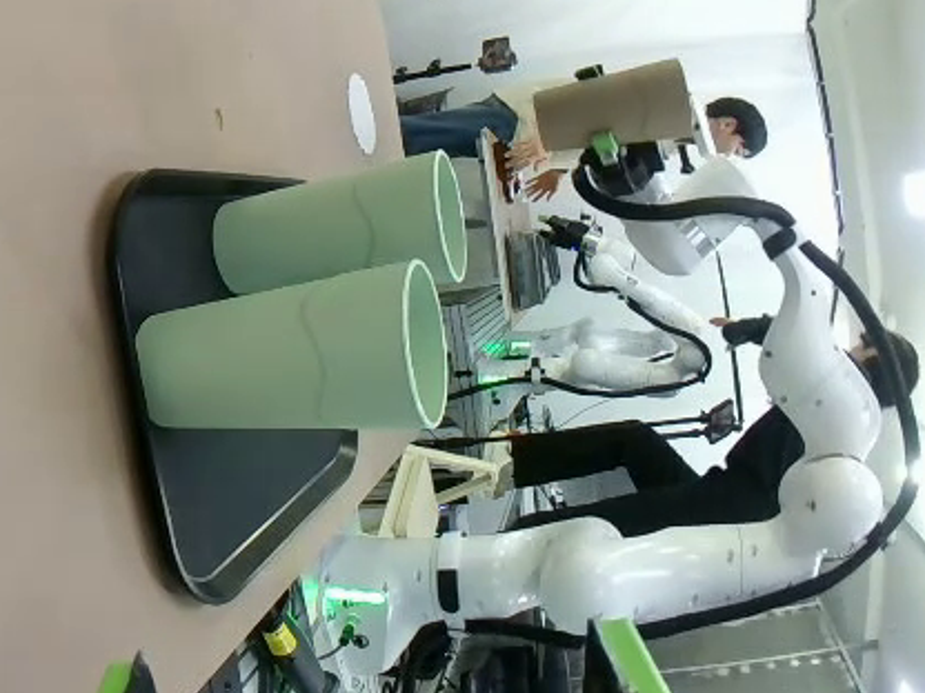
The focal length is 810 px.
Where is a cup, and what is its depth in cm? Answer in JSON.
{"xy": [336, 354], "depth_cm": 36.8}
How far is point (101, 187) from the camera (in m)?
0.410
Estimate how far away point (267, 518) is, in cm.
58.0
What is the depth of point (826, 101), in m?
3.816
